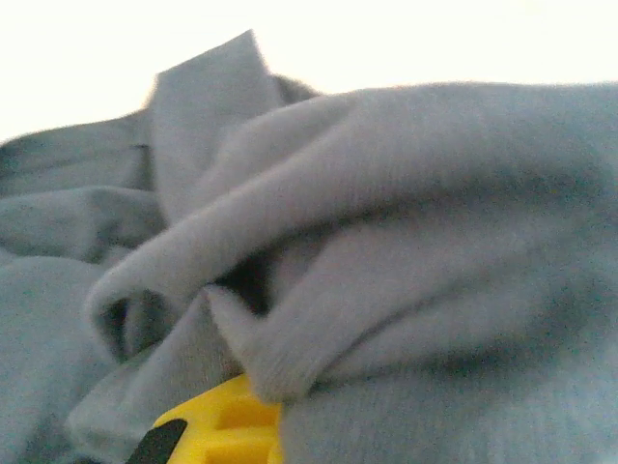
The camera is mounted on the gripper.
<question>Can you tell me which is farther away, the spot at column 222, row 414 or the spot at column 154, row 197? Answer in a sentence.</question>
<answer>Of the two, the spot at column 222, row 414 and the spot at column 154, row 197, the farther is the spot at column 154, row 197.</answer>
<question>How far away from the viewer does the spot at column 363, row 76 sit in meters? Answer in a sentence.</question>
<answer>From the viewpoint of this photo, the spot at column 363, row 76 is 0.314 m away.</answer>
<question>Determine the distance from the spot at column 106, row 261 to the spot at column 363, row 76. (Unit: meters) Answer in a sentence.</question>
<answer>The actual distance between the spot at column 106, row 261 and the spot at column 363, row 76 is close to 0.240 m.</answer>
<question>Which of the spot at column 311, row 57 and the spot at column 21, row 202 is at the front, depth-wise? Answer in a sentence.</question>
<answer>Measured from the camera, the closer of the spot at column 311, row 57 and the spot at column 21, row 202 is the spot at column 21, row 202.</answer>
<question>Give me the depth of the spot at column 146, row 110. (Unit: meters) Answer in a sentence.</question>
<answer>Along the camera's viewing axis, the spot at column 146, row 110 is 0.250 m out.</answer>
